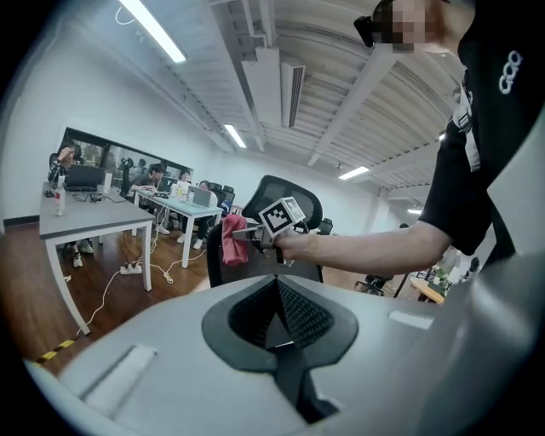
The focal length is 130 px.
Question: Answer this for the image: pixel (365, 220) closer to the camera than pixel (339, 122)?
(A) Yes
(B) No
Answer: (B)

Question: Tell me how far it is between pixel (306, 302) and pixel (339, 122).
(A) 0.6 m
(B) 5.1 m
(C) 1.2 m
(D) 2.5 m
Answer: (D)

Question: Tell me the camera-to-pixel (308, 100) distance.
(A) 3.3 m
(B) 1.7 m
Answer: (B)

